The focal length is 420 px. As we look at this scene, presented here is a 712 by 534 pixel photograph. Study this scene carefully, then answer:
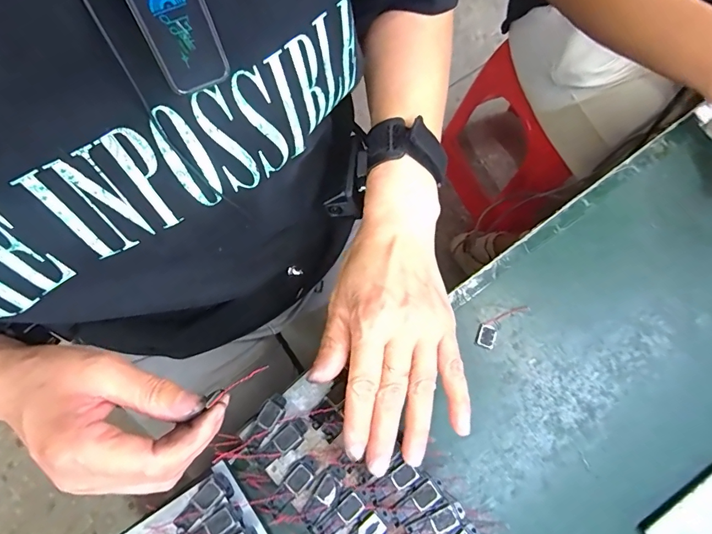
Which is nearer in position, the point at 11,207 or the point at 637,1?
the point at 11,207

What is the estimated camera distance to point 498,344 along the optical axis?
12.61 inches

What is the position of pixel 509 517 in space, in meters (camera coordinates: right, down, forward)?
(0.105, 0.172, 0.289)

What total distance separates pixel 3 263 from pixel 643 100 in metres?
0.76

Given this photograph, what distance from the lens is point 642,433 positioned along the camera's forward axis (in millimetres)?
305

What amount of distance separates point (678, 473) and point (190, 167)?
0.38 meters

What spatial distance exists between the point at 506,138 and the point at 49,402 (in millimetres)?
1272

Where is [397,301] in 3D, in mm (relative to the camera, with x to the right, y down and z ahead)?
(26, 22, 261)

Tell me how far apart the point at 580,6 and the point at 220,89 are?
43.9cm

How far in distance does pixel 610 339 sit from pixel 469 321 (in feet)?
0.36

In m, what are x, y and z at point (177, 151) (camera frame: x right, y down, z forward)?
(-0.088, -0.057, 0.207)

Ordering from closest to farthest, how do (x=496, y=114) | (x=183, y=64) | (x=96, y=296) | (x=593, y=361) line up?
(x=183, y=64)
(x=96, y=296)
(x=593, y=361)
(x=496, y=114)

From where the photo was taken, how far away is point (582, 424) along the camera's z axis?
30.7 cm

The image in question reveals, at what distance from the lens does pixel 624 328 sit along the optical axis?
1.082ft

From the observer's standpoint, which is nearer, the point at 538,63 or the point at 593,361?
the point at 593,361

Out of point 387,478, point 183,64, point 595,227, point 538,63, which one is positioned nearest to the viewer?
point 183,64

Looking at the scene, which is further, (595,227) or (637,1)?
(637,1)

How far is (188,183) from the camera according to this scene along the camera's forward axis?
22.1cm

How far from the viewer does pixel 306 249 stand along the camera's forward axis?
0.39 metres

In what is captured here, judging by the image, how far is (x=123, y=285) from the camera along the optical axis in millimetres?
243

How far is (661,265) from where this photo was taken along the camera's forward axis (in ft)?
1.13

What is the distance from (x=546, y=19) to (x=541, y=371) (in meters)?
0.54

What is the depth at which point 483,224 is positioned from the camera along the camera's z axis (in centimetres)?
95.6
